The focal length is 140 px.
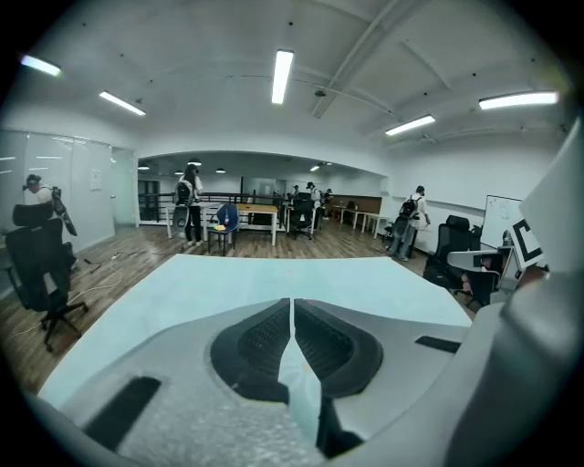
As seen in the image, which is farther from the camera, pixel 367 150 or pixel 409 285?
pixel 367 150

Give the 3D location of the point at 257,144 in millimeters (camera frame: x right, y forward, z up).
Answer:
(-845, 3114, 2209)

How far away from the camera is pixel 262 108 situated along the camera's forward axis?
9.140ft

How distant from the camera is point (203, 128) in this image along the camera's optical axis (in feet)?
8.867

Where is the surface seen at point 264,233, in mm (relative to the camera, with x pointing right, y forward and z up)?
(-711, 3588, -36)

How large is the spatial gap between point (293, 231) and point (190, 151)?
11.816 feet

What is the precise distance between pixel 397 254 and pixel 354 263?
298.0cm

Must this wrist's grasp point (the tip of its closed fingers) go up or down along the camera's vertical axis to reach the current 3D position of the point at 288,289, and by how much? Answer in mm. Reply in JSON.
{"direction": "down", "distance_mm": 138}

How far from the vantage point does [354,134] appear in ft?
10.953

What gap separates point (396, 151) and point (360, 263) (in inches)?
189.96

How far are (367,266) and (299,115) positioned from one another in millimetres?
4013

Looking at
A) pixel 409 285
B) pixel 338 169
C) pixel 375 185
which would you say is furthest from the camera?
pixel 338 169

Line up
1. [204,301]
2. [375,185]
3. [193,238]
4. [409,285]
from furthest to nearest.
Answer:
[375,185], [193,238], [409,285], [204,301]

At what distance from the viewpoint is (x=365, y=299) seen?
39.6cm

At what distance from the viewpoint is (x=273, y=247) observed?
2.704 metres

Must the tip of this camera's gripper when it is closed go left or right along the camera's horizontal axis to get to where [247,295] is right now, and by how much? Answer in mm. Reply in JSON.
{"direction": "left", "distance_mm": 139}

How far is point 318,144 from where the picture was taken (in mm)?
3330

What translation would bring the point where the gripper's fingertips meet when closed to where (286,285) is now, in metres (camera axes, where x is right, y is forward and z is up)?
(-0.023, 0.350, -0.131)

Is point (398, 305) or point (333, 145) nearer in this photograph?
point (398, 305)

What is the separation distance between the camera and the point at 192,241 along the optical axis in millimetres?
2307

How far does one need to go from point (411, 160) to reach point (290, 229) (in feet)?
13.436

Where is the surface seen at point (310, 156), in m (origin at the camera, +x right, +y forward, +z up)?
(0.518, 3.402, 2.010)

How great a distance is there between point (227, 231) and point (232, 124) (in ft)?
9.321

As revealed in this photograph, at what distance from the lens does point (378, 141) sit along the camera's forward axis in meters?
3.464

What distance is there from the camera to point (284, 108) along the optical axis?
112.90 inches

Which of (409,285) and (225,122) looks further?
(225,122)

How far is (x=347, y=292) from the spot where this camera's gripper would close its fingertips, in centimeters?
40.2
